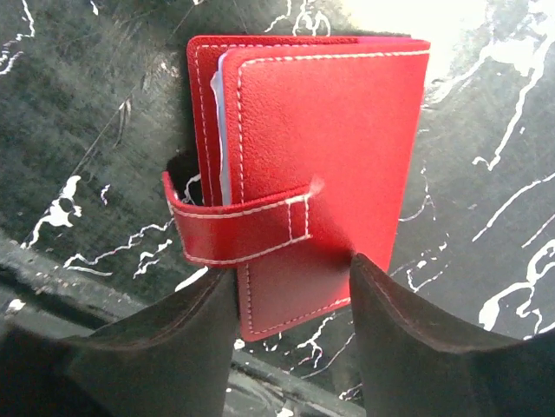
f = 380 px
Input: Find a red card holder. Give the pixel, then the depth in inches.
Output: (322, 148), 4.6 in
